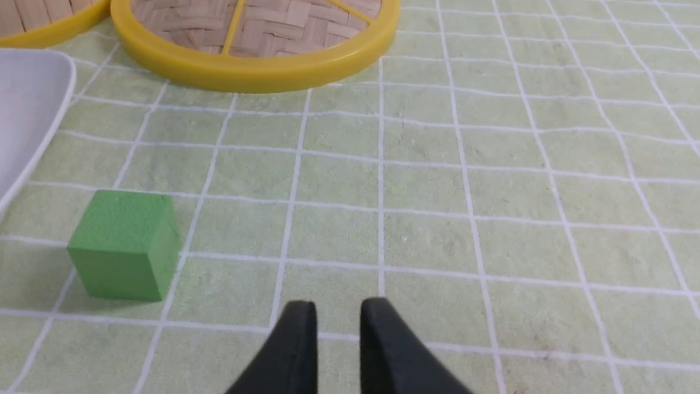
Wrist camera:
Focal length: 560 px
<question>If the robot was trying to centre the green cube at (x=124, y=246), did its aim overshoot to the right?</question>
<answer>yes</answer>
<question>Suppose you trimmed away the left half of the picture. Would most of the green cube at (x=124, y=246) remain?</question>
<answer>no</answer>
